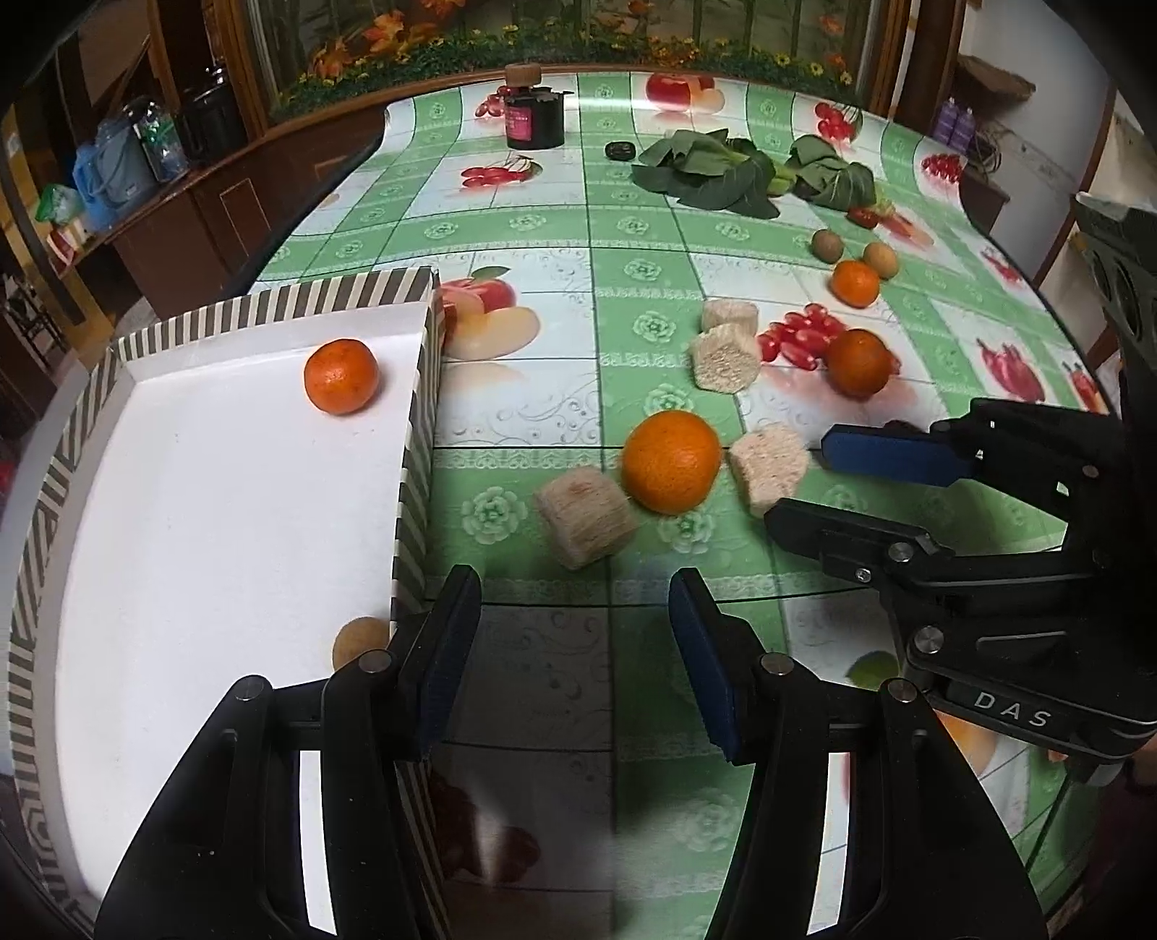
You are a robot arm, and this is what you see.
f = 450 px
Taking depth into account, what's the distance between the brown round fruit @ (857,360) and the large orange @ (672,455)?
The segment joining the brown round fruit @ (857,360) and the large orange @ (672,455) has a length of 11.0 cm.
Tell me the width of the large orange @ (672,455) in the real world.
For the large orange @ (672,455), the width is 3.1 cm.
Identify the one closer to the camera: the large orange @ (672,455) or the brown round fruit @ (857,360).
Of the large orange @ (672,455) and the brown round fruit @ (857,360), the one in front from the camera's view is the large orange.
